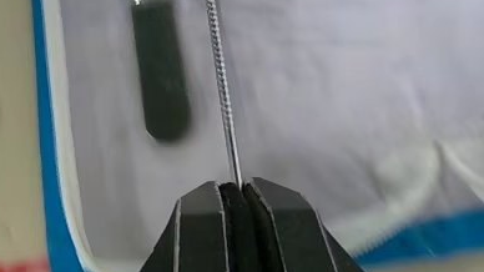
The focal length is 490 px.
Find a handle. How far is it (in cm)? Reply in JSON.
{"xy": [162, 76], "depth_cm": 12.5}
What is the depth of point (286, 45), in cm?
12.4
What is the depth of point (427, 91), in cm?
11.8
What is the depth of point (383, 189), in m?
0.113
